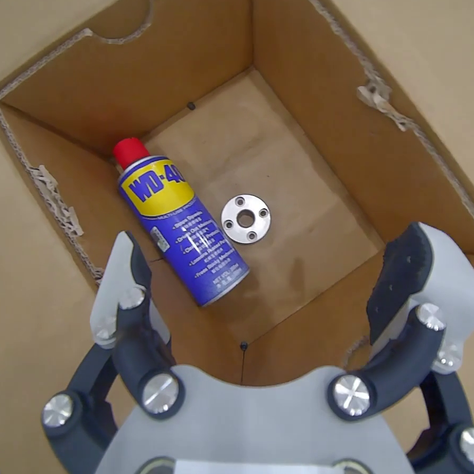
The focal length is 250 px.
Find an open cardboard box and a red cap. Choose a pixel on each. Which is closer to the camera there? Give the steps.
Open cardboard box: at (412, 83), depth ≈ 15.9 cm
Red cap: at (131, 152), depth ≈ 26.5 cm
Compare the depths: 15.9 < 26.5
Closer: open cardboard box
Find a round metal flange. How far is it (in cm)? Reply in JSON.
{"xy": [246, 219], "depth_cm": 30.3}
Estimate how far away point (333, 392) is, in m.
0.054
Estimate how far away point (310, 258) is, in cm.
31.1
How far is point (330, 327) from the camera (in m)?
0.232
